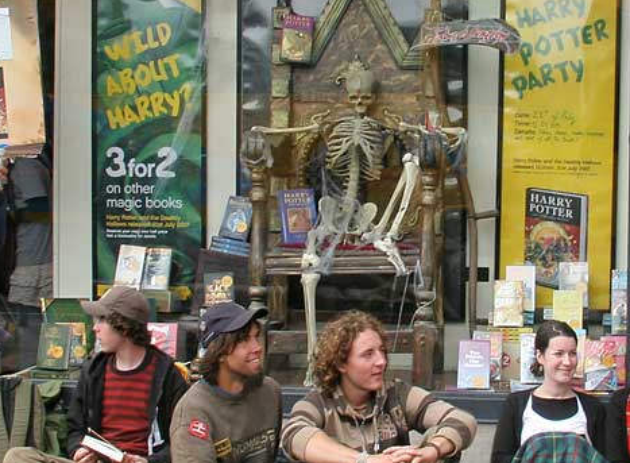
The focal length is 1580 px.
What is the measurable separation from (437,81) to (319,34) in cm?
63

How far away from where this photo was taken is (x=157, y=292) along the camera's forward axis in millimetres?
7901

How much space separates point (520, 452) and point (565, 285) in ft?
6.28

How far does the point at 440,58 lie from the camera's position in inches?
310

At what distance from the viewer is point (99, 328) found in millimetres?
6599

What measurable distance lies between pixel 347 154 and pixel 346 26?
632mm

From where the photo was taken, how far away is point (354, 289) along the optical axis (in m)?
7.79

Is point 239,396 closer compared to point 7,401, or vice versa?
point 239,396

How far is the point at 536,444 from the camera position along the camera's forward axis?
5973 millimetres

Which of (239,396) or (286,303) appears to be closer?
(239,396)

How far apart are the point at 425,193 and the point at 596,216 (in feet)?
2.74

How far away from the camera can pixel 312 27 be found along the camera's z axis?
789cm

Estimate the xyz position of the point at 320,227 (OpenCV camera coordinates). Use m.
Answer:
(0.03, -0.02, 7.87)

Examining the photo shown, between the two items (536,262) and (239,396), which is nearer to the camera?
(239,396)

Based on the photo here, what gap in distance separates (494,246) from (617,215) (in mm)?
611

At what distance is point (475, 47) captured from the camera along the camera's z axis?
788cm

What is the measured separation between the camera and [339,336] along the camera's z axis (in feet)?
18.7

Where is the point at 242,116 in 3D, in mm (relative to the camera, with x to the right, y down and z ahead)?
(-367, -576, 7947)

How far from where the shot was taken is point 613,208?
774 cm

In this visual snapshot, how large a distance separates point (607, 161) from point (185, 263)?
7.02ft

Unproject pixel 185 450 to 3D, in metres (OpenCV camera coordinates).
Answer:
(-0.45, 0.76, 5.48)
